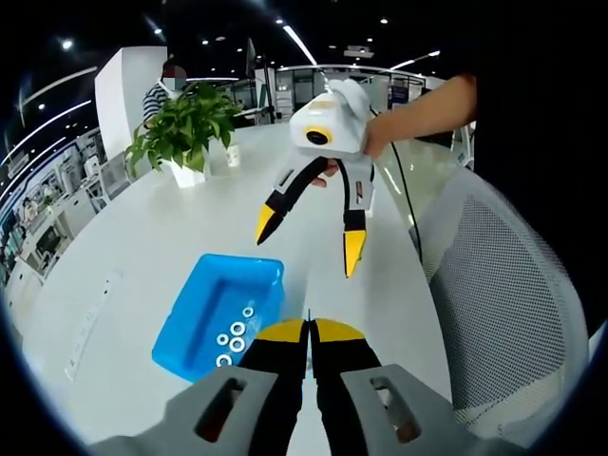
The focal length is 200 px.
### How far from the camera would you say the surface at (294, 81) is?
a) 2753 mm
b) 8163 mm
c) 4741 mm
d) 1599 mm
c

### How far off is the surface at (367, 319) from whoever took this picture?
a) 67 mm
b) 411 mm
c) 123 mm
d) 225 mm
d

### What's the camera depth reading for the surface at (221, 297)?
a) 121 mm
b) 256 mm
b

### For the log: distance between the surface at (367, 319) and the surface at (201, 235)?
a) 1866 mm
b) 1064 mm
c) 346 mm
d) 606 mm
c

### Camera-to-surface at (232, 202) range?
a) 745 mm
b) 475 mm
b

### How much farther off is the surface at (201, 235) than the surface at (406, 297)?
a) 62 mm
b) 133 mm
b

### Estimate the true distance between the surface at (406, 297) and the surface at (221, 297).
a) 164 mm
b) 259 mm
b

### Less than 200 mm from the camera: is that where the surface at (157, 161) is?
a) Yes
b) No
b

